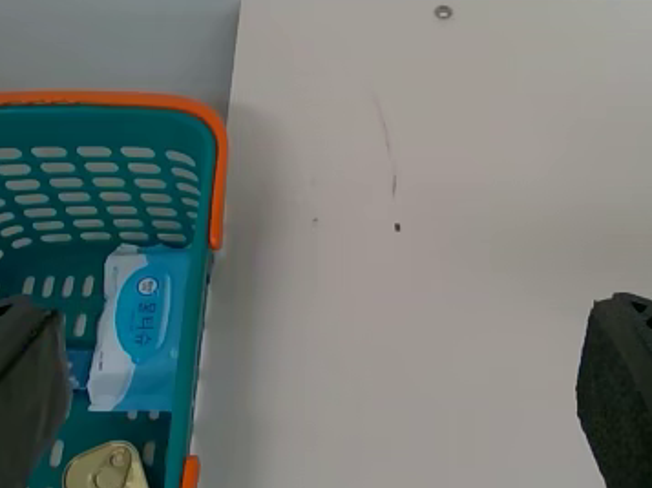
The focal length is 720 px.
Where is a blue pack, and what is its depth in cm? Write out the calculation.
Location: (136, 359)
Endpoints: (128, 411), (148, 249)
Size in pixels = sqrt((148 - 128)**2 + (411 - 249)**2) = 163 px
Actual size ~ 13.2 cm
Depth = focal length * actual size / size in pixels = 720 * 13.2 / 163 = 58.3 cm
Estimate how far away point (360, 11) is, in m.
0.594
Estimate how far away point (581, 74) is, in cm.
56.7
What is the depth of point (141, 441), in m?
0.559
